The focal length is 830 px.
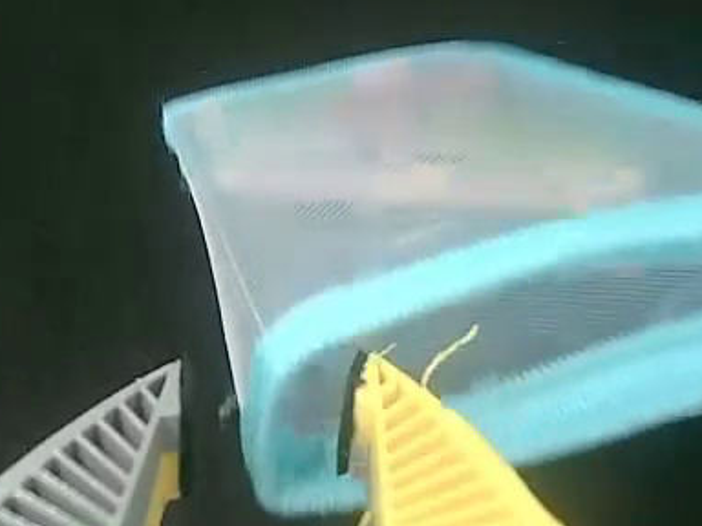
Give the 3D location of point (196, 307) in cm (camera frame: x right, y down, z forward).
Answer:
(-5.9, 1.7, 31.5)

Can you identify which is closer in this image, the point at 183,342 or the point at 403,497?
the point at 403,497

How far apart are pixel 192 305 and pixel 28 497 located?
219mm

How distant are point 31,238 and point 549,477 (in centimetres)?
21.6

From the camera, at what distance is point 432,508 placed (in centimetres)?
10.4

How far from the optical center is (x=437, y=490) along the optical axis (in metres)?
0.108

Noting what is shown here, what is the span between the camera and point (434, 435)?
119mm

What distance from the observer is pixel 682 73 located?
34.1 cm

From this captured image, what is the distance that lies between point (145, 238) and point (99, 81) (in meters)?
0.067

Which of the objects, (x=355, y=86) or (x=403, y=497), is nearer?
(x=403, y=497)

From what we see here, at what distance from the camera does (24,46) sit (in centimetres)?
32.8

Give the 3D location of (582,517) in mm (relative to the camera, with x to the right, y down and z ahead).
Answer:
(83, 93, 312)

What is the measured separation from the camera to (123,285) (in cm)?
31.5

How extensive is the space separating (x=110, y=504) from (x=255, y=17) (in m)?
0.267

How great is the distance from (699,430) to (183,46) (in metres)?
0.245

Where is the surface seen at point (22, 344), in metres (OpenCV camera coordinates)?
(-0.126, 0.031, 0.309)

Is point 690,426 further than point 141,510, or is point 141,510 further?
point 690,426

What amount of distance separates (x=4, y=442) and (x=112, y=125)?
13.0cm

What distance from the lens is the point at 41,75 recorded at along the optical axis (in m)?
0.326

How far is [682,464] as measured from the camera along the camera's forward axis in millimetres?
317

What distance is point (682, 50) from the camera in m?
0.342
